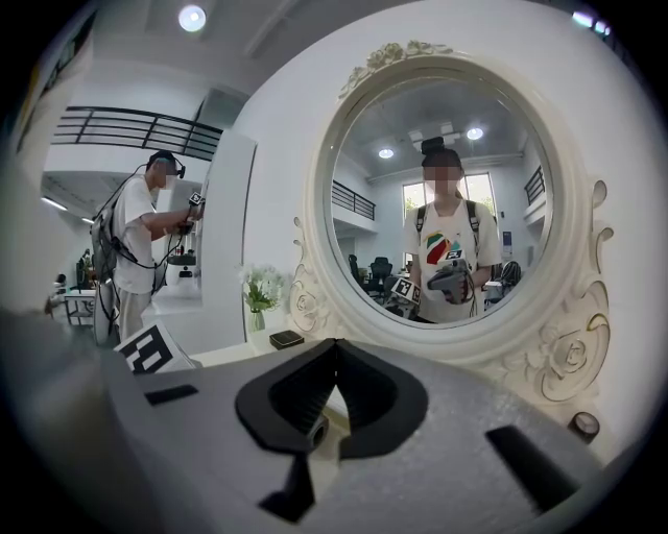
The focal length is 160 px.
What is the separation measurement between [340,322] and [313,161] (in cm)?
40.0

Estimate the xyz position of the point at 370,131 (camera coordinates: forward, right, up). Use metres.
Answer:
(0.311, 0.081, 0.320)

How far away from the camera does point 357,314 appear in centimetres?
28.1

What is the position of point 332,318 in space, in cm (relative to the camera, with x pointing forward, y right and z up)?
(34.2, -0.9, -12.3)

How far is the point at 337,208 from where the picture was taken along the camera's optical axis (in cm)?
37.1

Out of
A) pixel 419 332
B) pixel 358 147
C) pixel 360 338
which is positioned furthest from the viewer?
pixel 358 147

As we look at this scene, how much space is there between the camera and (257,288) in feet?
1.48

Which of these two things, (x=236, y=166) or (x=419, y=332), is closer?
(x=419, y=332)

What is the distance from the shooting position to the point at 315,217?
372mm

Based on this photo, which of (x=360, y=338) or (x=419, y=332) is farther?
(x=360, y=338)

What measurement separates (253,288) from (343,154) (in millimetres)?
455

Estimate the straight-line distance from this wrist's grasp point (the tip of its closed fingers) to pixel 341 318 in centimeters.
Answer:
22.6

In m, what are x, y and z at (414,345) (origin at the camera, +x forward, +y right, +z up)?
(0.209, 0.119, -0.124)

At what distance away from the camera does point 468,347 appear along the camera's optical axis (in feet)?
0.54

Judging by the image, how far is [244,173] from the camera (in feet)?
2.88

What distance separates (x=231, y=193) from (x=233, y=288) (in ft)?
1.97

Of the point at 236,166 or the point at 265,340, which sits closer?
the point at 265,340

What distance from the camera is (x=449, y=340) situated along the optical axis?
7.17 inches

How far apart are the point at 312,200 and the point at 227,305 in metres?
0.89

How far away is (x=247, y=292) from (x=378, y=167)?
1.641ft

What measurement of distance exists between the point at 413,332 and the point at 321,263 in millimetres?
226

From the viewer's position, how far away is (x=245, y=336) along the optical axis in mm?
933

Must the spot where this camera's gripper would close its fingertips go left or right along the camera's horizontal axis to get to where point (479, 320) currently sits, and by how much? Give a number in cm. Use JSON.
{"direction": "right", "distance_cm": 21.9}

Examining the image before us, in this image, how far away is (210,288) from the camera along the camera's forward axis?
30.92 inches

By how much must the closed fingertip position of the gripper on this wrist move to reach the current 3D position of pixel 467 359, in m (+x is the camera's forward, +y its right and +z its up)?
(0.055, 0.188, -0.079)

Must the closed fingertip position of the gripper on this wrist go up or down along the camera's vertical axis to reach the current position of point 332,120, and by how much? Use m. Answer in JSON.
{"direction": "up", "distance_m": 0.425}

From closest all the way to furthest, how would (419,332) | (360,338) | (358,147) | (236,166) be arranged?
(419,332) < (360,338) < (358,147) < (236,166)
